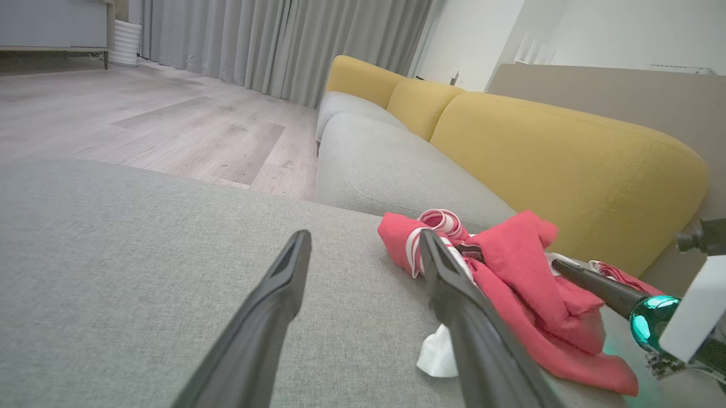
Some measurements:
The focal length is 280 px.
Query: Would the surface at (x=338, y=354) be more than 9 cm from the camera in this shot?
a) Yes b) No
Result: a)
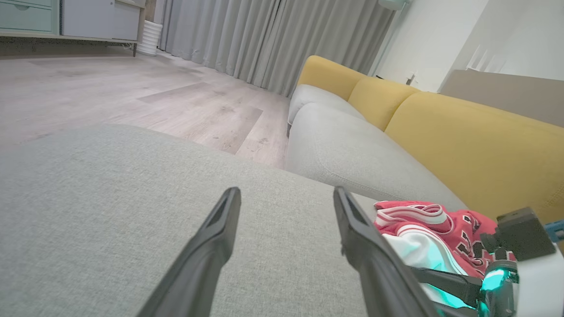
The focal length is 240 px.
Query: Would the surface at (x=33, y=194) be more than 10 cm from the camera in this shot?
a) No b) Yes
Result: b)
